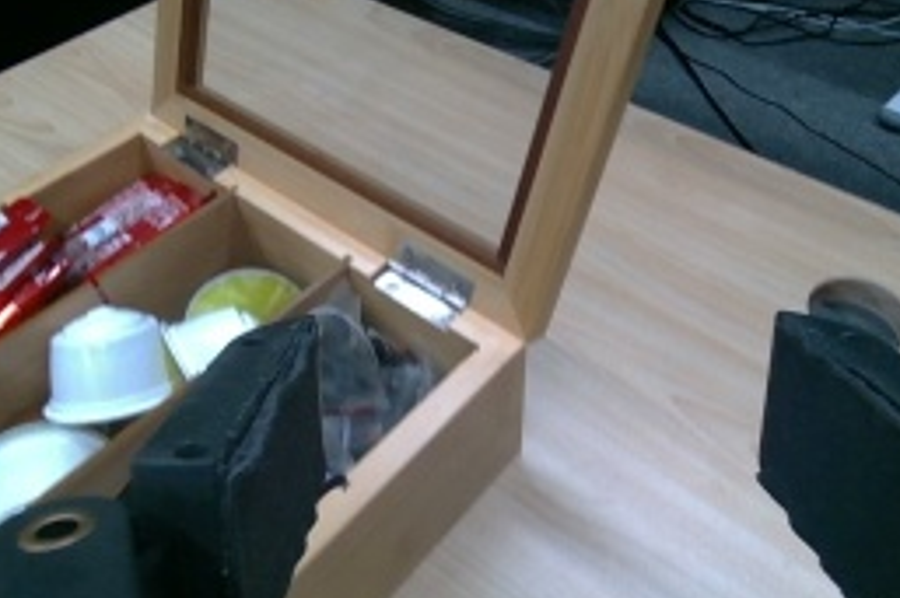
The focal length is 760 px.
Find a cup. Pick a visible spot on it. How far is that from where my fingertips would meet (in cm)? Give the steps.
Where the fingertips would meet: pixel (538, 355), depth ≈ 11.2 cm
Cup: pixel (110, 372), depth ≈ 27.1 cm
Ahead = object depth - fingertip depth = 27.1 - 11.2 = 15.9 cm
Right of the fingertips ≈ -14.0 cm
Down from the fingertips ≈ 1.5 cm
Total distance = √(ahead² + right² + down²) = √(15.9² + (-14.0)² + 1.5²) = 21.2 cm
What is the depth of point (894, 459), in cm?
7.4
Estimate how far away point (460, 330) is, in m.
0.27
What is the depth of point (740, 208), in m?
0.42
